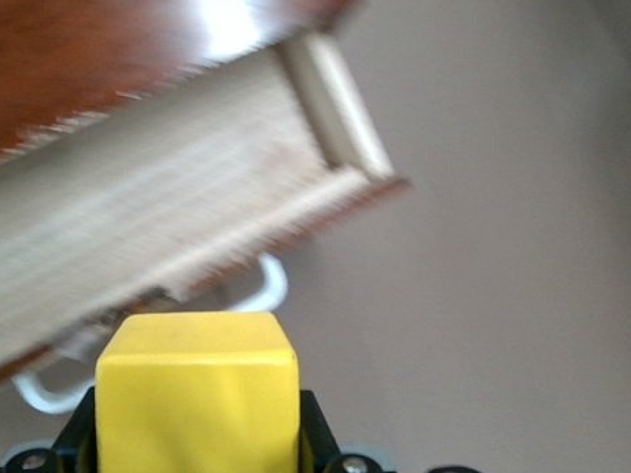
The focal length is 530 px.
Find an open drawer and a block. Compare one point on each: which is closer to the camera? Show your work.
Open drawer: pixel (74, 250), depth ≈ 34.2 cm
Block: pixel (198, 429), depth ≈ 13.6 cm
Compare the depths: 13.6 < 34.2
Closer to the camera: block
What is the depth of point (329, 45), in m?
0.301
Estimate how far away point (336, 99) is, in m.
0.309
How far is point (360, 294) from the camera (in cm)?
48.2
